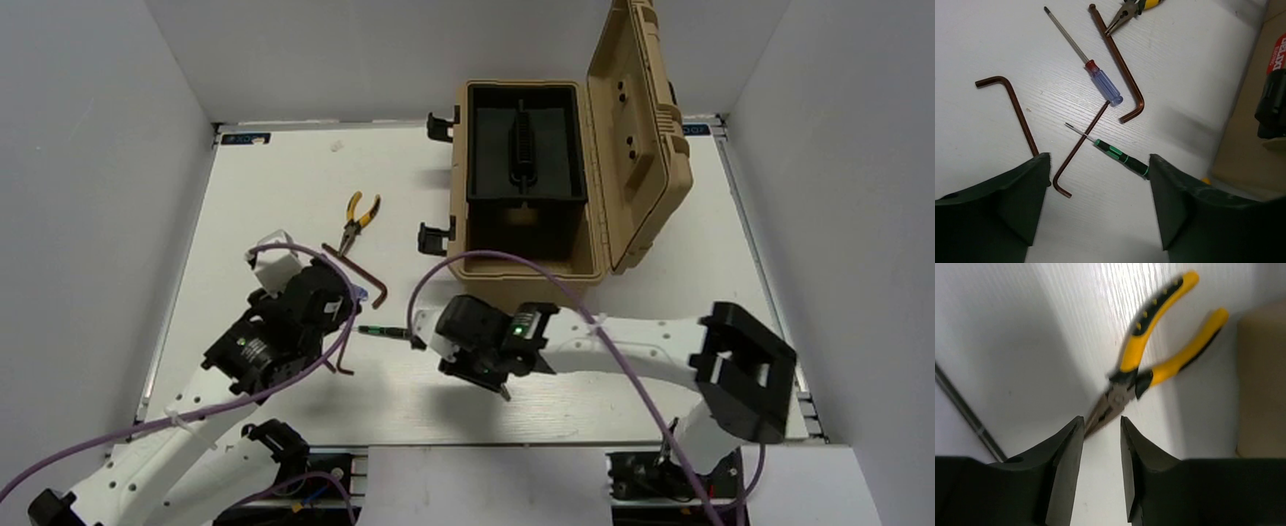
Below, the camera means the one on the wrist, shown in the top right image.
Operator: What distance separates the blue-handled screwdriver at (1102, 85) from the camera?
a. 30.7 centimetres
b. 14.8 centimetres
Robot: a. 30.7 centimetres
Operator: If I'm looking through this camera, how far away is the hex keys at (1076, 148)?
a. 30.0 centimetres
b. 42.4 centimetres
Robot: a. 30.0 centimetres
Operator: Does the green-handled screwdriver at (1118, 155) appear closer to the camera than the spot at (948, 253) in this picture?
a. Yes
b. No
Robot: b. No
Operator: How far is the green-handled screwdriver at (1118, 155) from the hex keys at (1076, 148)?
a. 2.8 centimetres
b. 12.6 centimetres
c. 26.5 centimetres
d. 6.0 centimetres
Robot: d. 6.0 centimetres
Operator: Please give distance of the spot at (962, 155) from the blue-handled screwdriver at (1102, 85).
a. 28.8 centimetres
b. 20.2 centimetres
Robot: b. 20.2 centimetres
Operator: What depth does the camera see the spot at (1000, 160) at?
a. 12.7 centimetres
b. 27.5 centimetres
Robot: b. 27.5 centimetres
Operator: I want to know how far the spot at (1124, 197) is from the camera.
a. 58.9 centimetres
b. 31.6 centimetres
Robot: b. 31.6 centimetres
